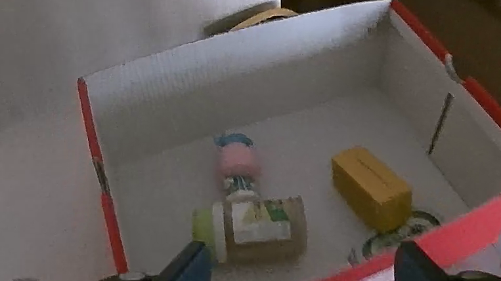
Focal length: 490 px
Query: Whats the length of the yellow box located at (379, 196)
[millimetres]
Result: About 78 mm
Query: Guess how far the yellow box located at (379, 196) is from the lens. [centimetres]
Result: About 36.1 cm
